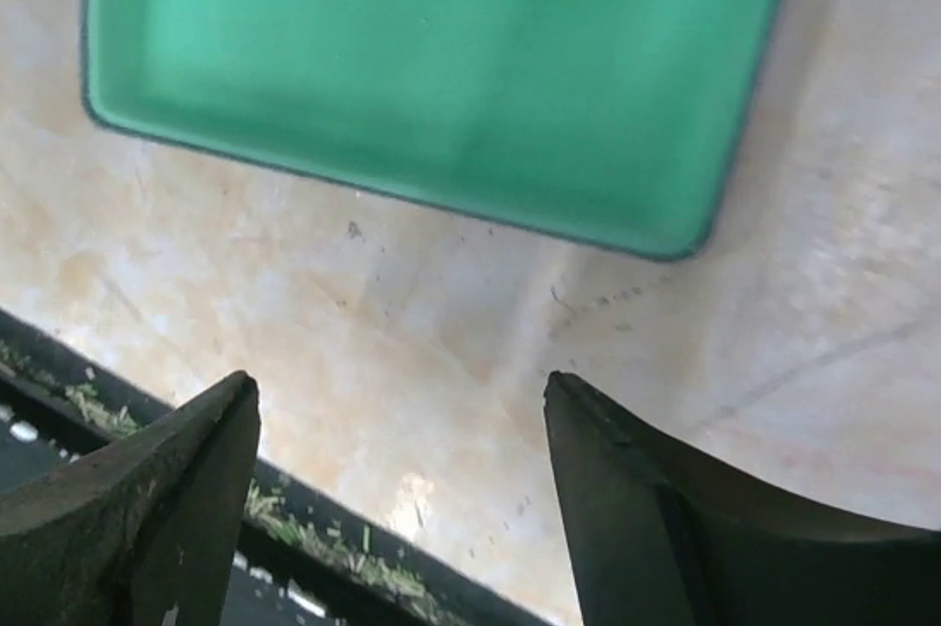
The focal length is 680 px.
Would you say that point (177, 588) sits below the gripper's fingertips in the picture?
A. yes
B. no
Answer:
A
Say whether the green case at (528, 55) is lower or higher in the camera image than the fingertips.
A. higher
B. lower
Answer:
A
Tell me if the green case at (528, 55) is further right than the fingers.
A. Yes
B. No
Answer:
A
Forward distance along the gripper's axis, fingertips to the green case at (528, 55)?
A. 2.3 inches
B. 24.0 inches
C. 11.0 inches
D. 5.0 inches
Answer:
A
